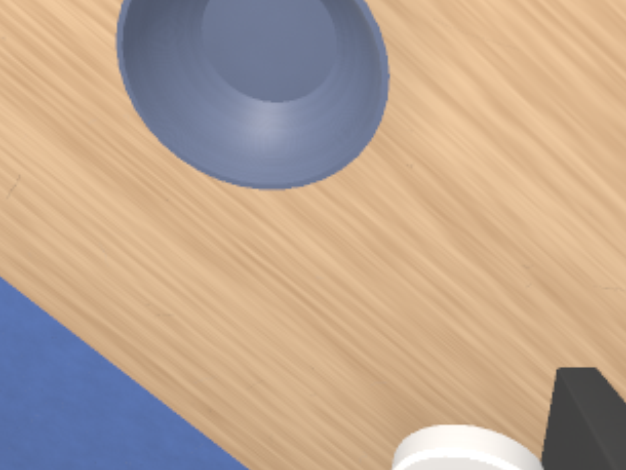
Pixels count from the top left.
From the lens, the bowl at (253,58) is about 0.366 m away.
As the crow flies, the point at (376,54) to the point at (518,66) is 0.063 m.
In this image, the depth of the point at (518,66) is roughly 0.346 m.
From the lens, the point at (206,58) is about 0.371 m away.
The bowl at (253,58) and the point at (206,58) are 0.023 m apart.
